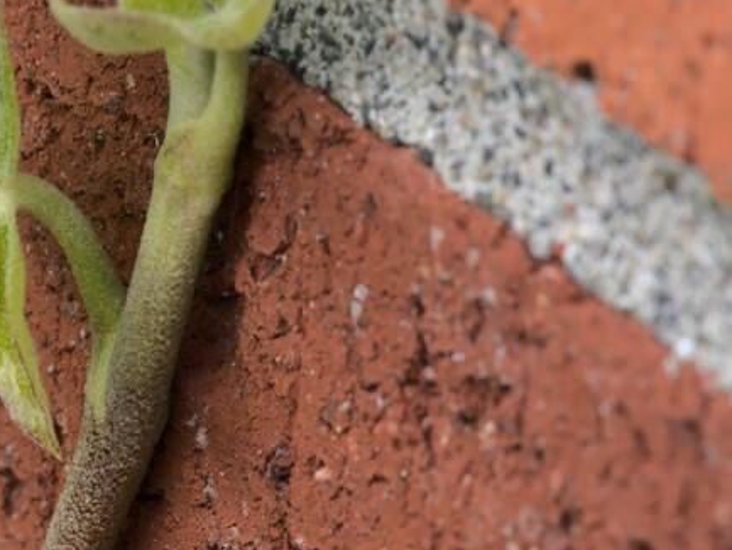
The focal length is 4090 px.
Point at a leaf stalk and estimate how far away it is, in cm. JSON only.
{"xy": [80, 264], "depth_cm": 29.5}
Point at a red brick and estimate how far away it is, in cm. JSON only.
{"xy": [274, 517], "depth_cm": 29.4}
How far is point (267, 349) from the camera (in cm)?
29.3
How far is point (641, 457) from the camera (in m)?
0.263
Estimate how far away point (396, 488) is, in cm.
28.3
